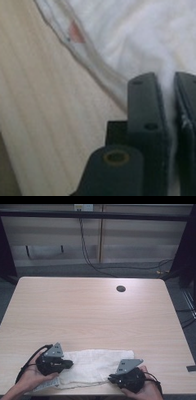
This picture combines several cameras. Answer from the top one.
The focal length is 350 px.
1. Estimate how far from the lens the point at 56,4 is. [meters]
The point at 56,4 has a depth from the camera of 0.133 meters.
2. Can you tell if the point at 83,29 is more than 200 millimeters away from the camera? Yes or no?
no
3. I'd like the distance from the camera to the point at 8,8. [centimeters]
The camera is separated from the point at 8,8 by 13.7 centimeters.
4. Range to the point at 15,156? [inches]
The range from the camera to the point at 15,156 is 4.5 inches.
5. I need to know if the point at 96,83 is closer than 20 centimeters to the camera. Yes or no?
yes
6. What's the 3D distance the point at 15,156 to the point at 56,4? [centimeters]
The 3D distance between the point at 15,156 and the point at 56,4 comes to 5.9 centimeters.
